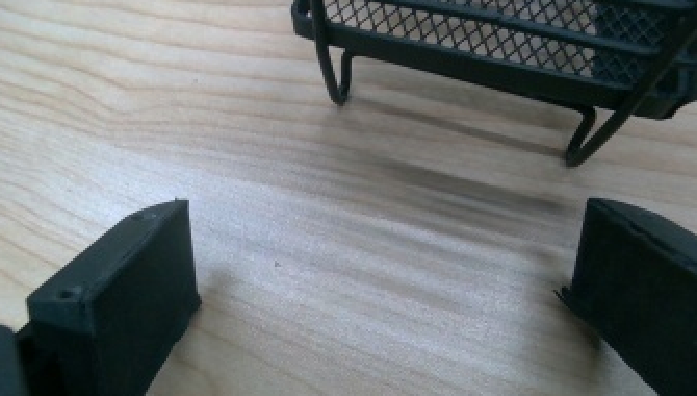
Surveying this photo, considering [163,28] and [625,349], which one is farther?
[163,28]

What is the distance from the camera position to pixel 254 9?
0.14 m

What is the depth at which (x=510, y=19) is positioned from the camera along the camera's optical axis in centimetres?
8.1

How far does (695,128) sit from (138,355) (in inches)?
5.62

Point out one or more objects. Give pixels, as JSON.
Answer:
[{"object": "basket", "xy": [519, 7]}]

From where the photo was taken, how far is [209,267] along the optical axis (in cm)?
10.5

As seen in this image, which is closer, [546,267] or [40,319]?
[40,319]

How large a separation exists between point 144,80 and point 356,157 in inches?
2.68

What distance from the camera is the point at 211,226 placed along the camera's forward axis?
0.359ft

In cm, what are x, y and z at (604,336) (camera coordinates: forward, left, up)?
(8.5, -4.8, -2.6)

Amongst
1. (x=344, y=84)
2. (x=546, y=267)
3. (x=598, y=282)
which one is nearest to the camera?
(x=598, y=282)

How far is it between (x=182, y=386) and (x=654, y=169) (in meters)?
0.12

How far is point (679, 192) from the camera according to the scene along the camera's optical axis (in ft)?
0.37

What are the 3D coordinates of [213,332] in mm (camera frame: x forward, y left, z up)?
(98, 29, -29)

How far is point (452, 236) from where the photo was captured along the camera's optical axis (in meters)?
0.11

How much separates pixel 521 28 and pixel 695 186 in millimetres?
70

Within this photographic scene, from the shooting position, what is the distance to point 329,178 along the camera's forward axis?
11.5cm

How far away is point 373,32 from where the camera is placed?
0.09 metres
